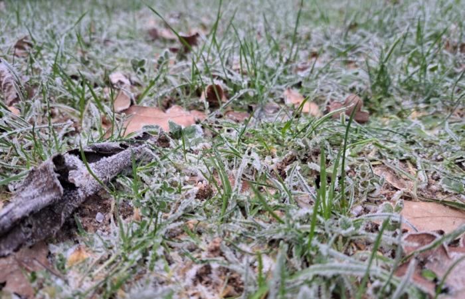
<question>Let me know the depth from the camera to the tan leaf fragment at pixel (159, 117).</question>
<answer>44 cm.</answer>
